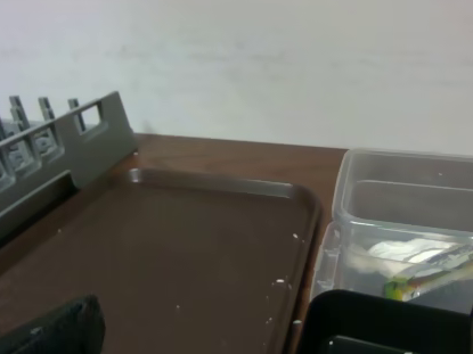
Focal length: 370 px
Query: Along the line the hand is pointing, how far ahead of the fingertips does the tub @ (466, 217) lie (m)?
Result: 0.250 m.
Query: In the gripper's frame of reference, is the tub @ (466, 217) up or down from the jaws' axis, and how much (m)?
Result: Down: 0.102 m.
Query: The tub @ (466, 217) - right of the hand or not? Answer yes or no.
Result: Yes.
